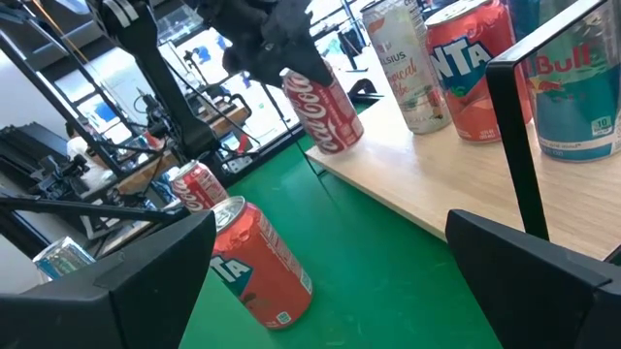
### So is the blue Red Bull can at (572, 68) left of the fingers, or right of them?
Right, that's it.

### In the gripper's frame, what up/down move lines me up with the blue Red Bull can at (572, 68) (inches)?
It's 2.0 in up in the gripper's frame.

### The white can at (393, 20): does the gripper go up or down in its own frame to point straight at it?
Move up.

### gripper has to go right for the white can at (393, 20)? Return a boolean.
true

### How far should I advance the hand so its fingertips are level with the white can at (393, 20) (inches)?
Approximately 9.5 in.

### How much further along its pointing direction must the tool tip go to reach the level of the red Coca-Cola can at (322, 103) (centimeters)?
27.7 cm forward.

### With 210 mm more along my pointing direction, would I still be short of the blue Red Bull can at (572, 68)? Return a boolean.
false

